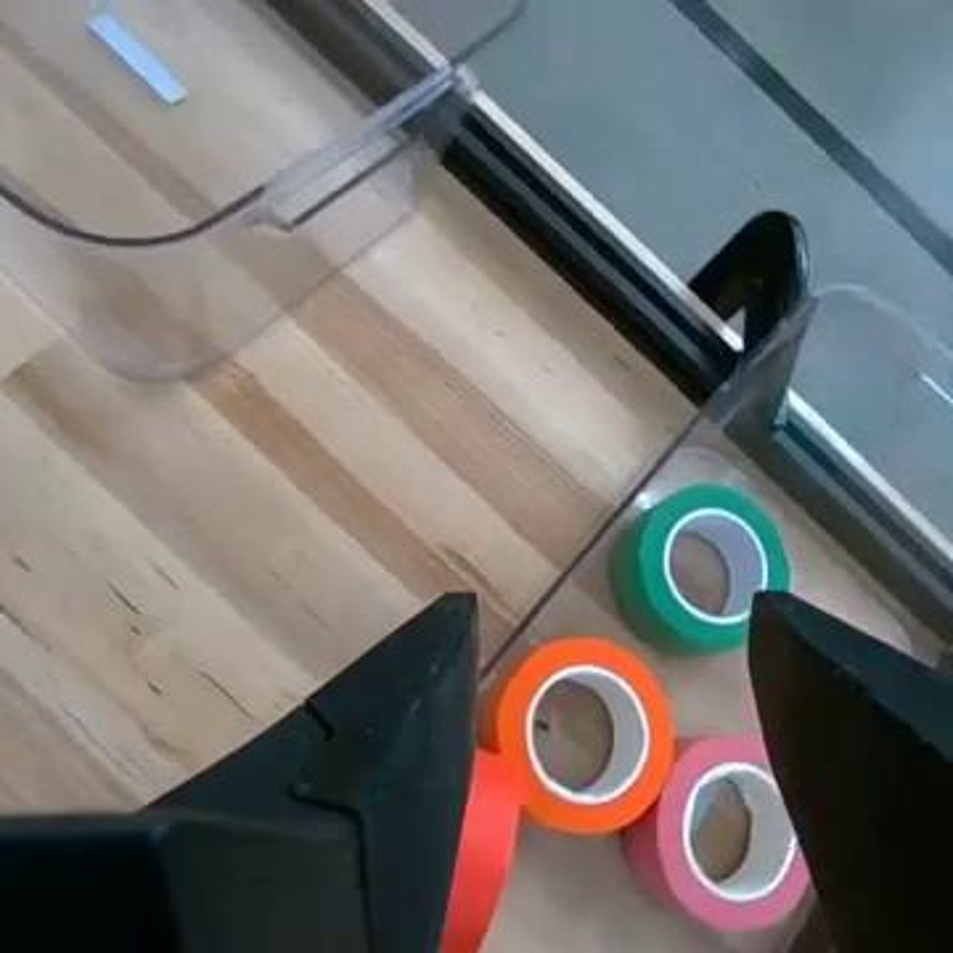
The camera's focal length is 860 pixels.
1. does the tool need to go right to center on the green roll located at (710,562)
yep
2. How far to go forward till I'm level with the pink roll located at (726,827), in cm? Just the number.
14.1
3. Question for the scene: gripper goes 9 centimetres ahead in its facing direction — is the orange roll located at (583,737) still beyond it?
yep
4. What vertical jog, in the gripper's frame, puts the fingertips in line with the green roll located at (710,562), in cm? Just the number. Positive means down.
8.7
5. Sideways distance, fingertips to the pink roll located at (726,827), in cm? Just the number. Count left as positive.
-5.3
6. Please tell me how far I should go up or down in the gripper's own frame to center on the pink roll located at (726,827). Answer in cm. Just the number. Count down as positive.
16.4
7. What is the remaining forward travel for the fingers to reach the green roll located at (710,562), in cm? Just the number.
19.4
